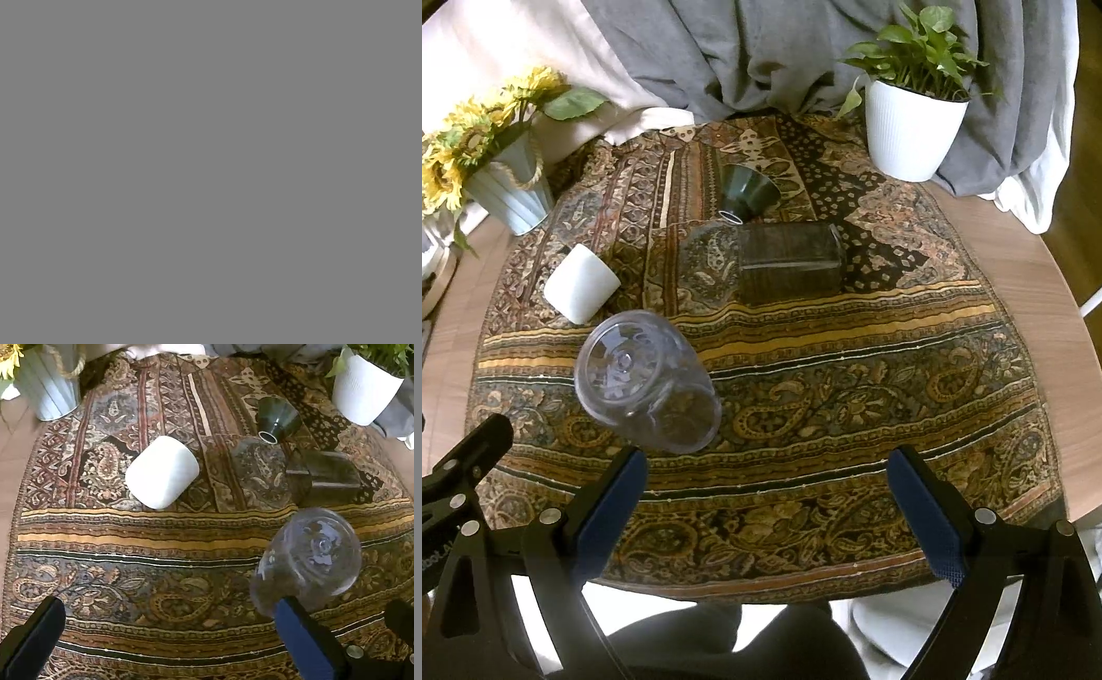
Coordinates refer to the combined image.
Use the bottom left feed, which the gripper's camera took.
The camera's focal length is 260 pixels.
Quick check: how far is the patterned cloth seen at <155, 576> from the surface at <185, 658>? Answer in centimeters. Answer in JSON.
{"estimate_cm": 9.2}
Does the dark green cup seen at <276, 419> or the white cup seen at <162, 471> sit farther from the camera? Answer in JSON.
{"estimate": "dark green cup"}
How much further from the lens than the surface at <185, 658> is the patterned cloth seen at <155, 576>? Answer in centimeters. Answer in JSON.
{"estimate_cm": 4.2}
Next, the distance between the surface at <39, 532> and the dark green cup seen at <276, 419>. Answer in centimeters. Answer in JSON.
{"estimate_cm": 36.6}
